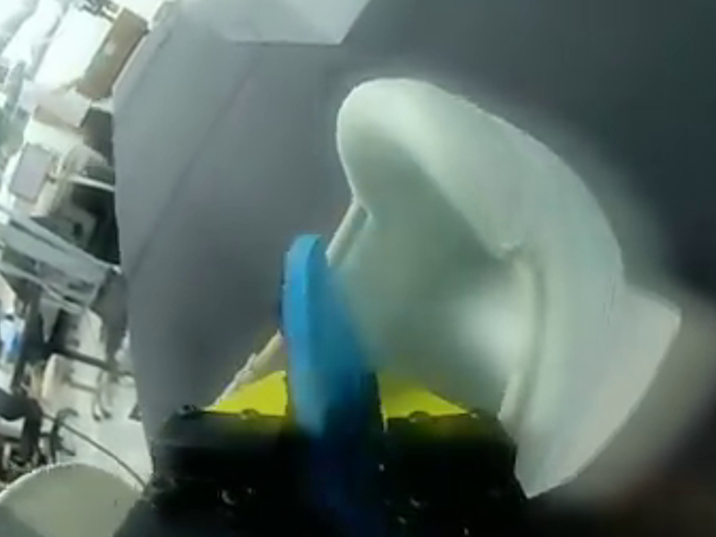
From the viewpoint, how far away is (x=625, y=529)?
0.111 meters

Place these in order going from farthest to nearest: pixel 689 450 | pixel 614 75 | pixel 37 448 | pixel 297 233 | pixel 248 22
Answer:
pixel 37 448, pixel 248 22, pixel 297 233, pixel 614 75, pixel 689 450

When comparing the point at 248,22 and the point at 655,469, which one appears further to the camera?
the point at 248,22

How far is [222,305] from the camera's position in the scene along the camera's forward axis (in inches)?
13.37

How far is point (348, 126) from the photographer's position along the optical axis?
9.7 centimetres

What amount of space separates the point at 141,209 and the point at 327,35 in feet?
1.430

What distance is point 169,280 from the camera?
444mm

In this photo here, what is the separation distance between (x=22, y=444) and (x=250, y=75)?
13.544 feet

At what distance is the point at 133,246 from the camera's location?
60.5cm

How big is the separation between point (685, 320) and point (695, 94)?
9.0 cm

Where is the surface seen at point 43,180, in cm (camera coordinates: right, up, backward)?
(-312.1, 77.4, -361.9)

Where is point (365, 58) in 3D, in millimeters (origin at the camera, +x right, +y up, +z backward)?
(6, 158, -315)

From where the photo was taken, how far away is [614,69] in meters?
0.164

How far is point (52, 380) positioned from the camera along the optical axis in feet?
8.191

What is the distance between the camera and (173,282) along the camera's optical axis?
1.415 feet

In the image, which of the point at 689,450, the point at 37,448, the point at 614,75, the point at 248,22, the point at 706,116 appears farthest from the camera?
the point at 37,448

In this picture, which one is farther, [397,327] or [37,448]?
[37,448]

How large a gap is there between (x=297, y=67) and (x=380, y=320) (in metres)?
0.351

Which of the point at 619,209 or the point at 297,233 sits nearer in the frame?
the point at 619,209

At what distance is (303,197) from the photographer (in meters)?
0.307

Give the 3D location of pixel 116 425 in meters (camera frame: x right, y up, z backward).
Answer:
(-1.482, -1.031, -2.412)

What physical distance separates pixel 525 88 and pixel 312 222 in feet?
0.514

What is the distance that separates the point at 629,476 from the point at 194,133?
1.988ft
